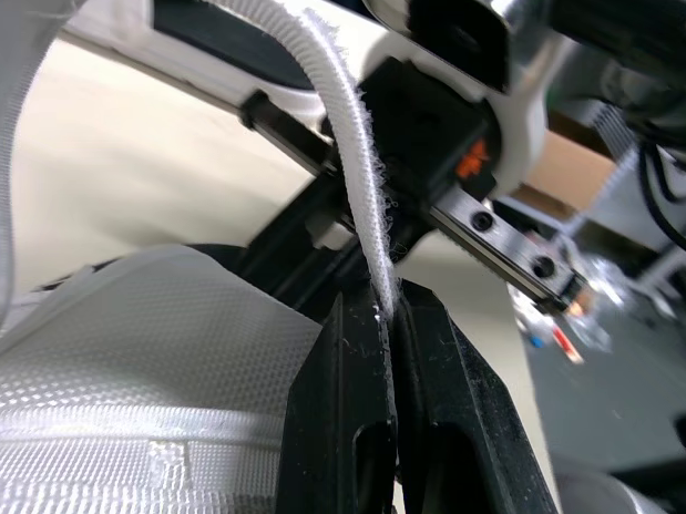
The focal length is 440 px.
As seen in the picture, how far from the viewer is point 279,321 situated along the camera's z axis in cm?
9.8

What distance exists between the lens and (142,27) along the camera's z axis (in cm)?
26.1

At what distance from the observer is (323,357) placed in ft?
0.23

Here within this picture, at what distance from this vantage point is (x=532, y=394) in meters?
0.20

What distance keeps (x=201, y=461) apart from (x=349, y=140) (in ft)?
0.20

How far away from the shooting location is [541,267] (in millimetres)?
117

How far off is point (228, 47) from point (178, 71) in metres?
0.04

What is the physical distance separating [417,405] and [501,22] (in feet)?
0.23

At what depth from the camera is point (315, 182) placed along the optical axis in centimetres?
12.2

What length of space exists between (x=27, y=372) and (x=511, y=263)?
0.368 feet

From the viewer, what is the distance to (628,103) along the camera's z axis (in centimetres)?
18.4

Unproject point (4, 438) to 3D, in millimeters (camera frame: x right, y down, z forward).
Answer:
(-57, 31, 73)

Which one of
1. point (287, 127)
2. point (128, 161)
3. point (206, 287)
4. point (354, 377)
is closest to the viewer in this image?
point (354, 377)

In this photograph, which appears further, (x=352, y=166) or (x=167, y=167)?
(x=167, y=167)

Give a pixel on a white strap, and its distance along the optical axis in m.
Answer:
[347, 137], 0.074 m

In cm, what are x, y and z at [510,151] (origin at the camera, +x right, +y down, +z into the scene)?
(5.0, -3.2, 13.1)

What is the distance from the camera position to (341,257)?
11.7 centimetres

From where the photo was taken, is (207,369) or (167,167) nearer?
(207,369)
